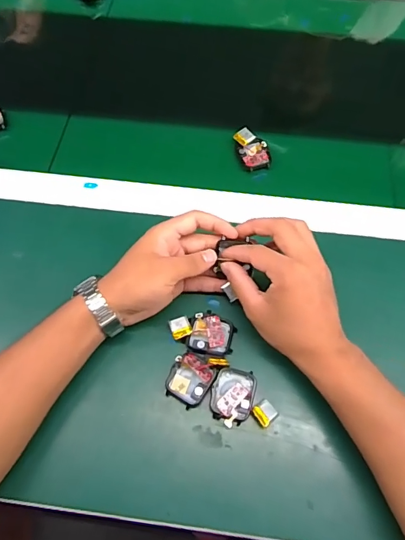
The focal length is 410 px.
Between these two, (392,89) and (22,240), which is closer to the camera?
(22,240)

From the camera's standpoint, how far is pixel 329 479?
0.356 metres

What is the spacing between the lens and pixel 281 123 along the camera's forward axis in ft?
3.691

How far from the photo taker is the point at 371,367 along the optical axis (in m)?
0.344

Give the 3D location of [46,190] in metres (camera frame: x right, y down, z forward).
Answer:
(-0.183, -0.093, 0.485)

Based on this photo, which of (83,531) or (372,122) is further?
(372,122)

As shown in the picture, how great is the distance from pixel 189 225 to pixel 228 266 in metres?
0.053

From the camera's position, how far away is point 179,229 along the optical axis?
1.268ft

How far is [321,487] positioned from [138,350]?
20.0 centimetres

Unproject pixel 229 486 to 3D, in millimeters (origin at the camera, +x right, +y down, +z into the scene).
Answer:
(24, 187, 358)

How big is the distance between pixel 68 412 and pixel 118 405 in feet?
0.147

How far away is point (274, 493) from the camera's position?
0.355 metres

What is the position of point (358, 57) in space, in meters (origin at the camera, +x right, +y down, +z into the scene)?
(0.402, -0.549, 1.068)

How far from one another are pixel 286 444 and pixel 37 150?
436 mm

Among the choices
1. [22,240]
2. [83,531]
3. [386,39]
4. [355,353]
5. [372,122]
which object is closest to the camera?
[355,353]

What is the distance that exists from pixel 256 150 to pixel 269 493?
0.366 meters

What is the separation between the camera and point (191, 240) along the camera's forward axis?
0.402 meters

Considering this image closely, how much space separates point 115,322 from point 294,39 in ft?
3.047

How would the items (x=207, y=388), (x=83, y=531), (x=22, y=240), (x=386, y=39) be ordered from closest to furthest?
1. (x=207, y=388)
2. (x=22, y=240)
3. (x=83, y=531)
4. (x=386, y=39)

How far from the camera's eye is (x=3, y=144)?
519 mm

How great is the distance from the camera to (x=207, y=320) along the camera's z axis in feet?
1.329

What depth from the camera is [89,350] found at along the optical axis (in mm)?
369
